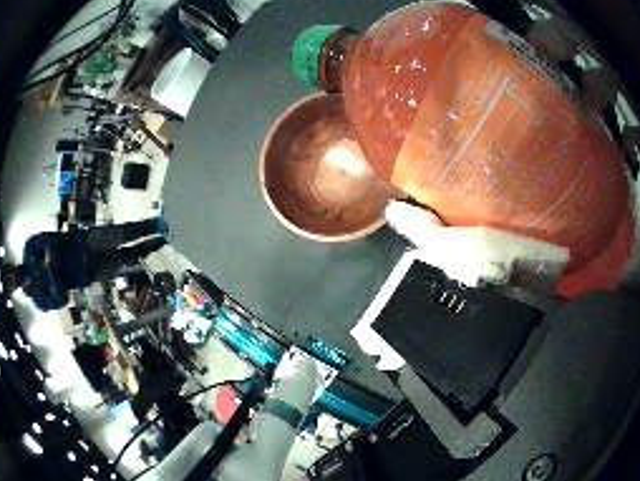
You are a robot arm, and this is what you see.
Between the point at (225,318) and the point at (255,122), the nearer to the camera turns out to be the point at (255,122).
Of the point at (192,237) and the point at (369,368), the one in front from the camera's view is the point at (369,368).
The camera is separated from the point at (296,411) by 333mm.
